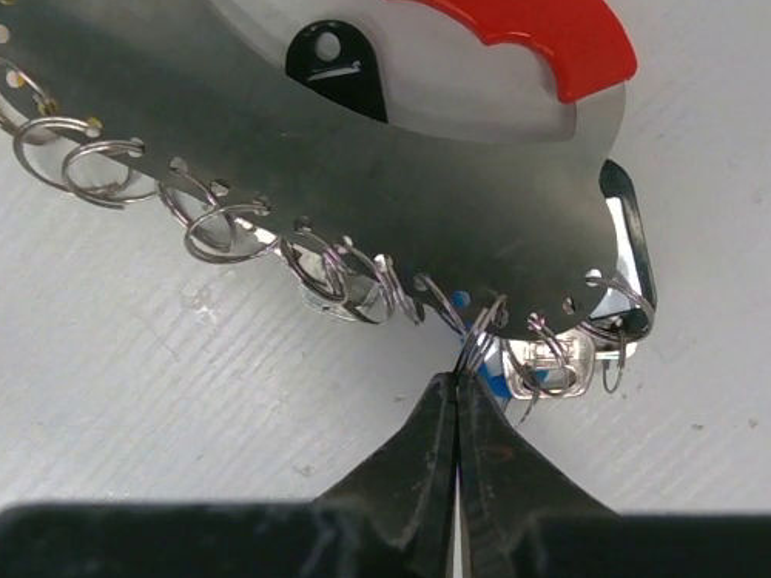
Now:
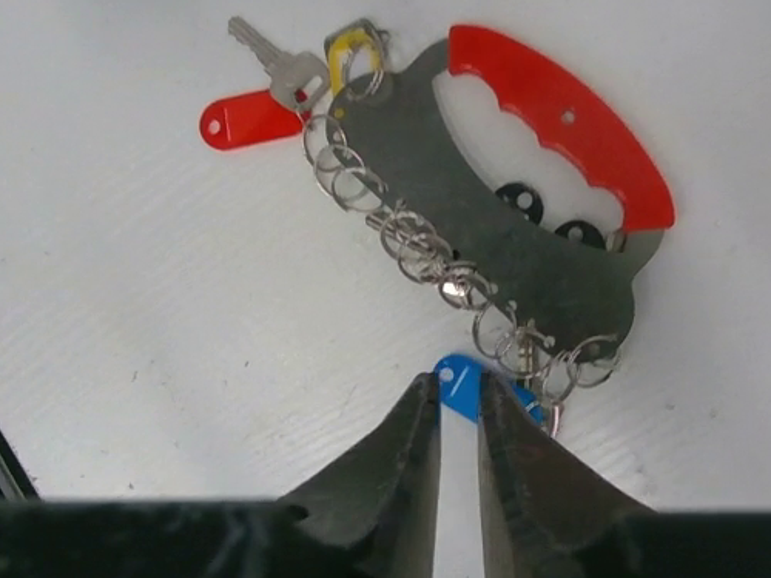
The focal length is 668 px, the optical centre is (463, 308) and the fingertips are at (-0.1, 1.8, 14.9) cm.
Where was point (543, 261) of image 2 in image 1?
[448, 193]
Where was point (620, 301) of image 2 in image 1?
[590, 218]
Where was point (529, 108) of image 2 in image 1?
out of view
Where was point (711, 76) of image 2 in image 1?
out of view
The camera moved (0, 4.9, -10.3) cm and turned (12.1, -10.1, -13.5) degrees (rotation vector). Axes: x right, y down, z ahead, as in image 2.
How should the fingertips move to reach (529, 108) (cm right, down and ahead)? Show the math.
Match in image 1: out of view, so can't triangulate
Estimated depth ~ 26.8 cm
Right of the camera = (x - centre x) * depth / focal length = (529 - 463) * 26.8 / 668 = 2.6 cm
Down from the camera = (y - centre y) * depth / focal length = (108 - 308) * 26.8 / 668 = -8.0 cm
Offset = (right, down, depth) - fingertips = (2.6, -8.0, 26.8) - (-0.1, 1.8, 14.9) = (2.7, -9.8, 11.9) cm
If I closed now, would that point be between the fingertips? no
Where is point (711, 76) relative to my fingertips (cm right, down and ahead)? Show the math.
Match in image 1: out of view, so can't triangulate
Estimated depth ~ 26.3 cm
Right of the camera ~ 9.9 cm
Down from the camera ~ -9.2 cm
Offset = (right, down, depth) - fingertips = (9.9, -9.2, 26.3) - (-0.1, 1.8, 14.9) = (10.0, -11.0, 11.4) cm
If I closed now, would that point be between the fingertips? no
